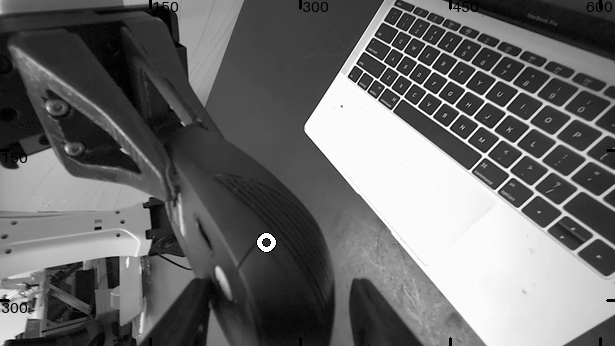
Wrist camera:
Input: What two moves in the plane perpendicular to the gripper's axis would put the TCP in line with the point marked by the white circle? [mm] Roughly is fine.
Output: left 2 millimeters; up 36 millimeters
